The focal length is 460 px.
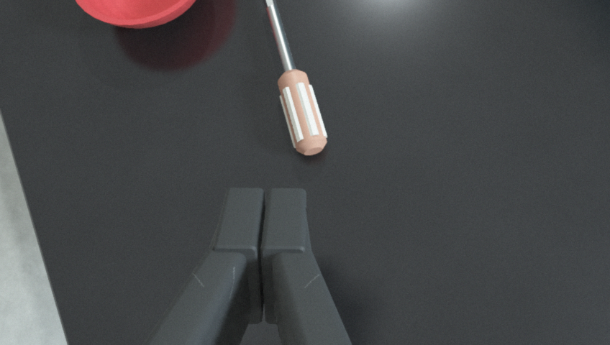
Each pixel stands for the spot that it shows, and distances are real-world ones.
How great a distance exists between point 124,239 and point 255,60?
11.3cm

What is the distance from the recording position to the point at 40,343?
114.4cm

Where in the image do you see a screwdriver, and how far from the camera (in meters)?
[296,93], 0.221 meters

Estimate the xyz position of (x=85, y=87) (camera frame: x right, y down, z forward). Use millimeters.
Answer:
(-119, -46, 253)

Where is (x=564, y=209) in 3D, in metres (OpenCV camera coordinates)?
(0.117, 0.017, 0.209)

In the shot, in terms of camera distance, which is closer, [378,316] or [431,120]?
[378,316]

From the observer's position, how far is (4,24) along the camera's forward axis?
270mm

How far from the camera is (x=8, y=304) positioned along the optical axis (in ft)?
3.87

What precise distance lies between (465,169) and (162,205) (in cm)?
14.8

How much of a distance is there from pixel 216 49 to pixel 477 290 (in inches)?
6.95

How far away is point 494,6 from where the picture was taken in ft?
0.79

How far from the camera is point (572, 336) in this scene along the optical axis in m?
0.20

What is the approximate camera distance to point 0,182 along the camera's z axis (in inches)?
50.21

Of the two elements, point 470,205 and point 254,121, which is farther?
point 254,121

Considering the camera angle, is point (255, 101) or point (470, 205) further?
point (255, 101)

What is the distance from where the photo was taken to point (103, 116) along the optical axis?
24.7 centimetres

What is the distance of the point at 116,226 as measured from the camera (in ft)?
0.75

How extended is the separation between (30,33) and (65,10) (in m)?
0.02
